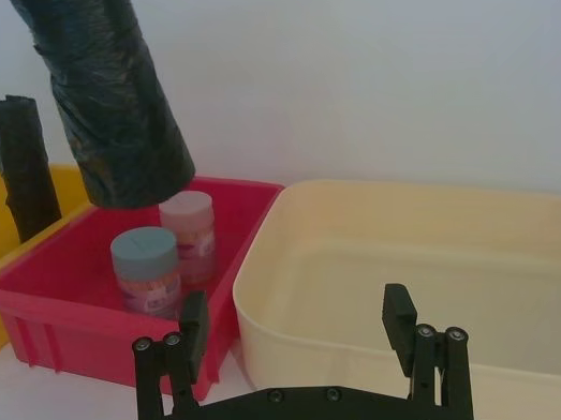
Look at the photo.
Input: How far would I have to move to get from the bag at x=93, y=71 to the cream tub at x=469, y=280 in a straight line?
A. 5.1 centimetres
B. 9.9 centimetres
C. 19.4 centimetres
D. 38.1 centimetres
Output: D
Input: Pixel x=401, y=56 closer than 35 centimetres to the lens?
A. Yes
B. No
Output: B
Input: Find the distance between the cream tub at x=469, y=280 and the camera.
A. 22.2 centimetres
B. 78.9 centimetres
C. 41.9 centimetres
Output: C
